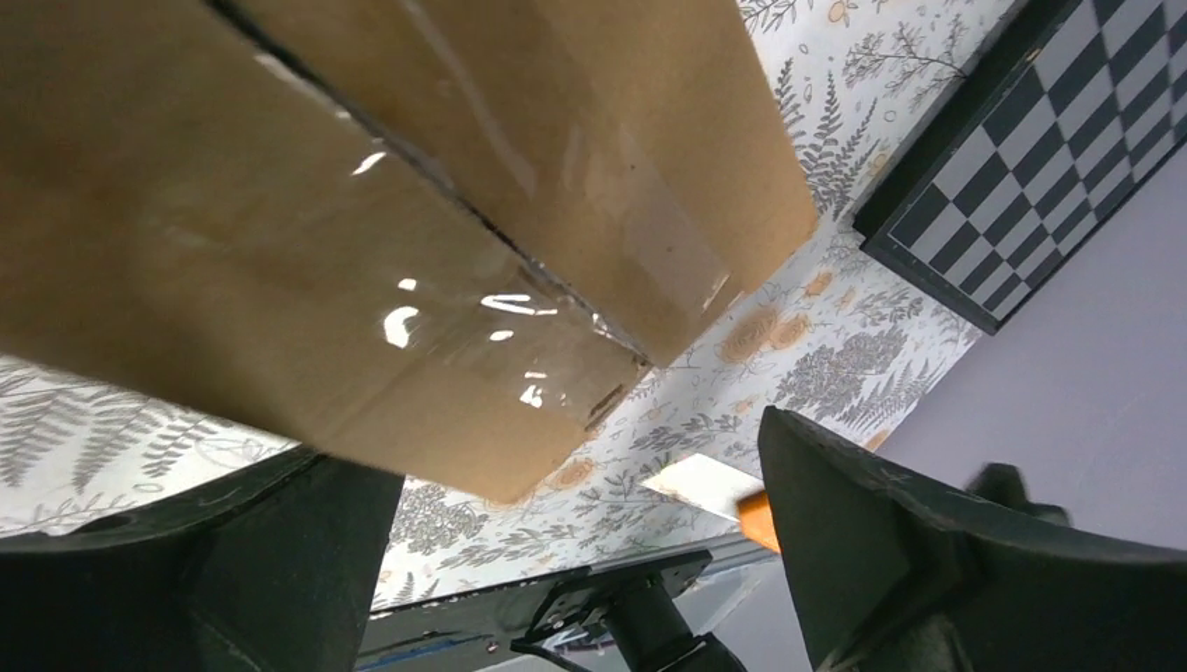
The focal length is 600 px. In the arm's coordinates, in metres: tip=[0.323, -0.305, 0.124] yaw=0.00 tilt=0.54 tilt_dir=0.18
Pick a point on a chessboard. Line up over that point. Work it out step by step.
Chessboard: pixel (1057, 129)
Where the gripper would land: (435, 208)
Gap right in the image ≈ 0.375 m
Gap up in the image ≈ -0.045 m (measured parallel to the ground, though from here the point appears above the landing spot)
Image right, in the arm's axes = (cos(yaw), sin(yaw)) = (cos(0.00), sin(0.00)) = (1.000, 0.000)
Image up, in the arm's axes = (-sin(yaw), cos(yaw)) = (0.000, 1.000)
Move = gap right * image right + gap up * image up = 0.375 * (1.000, 0.000) + (-0.045) * (0.000, 1.000) = (0.375, -0.045) m
Target = tip + move = (0.323, -0.305) + (0.375, -0.045) = (0.698, -0.350) m
Length of the move = sqrt(0.375^2 + (-0.045)^2) = 0.378 m
Already lined up (within 0.02 m)? 0.378 >= 0.02, so no
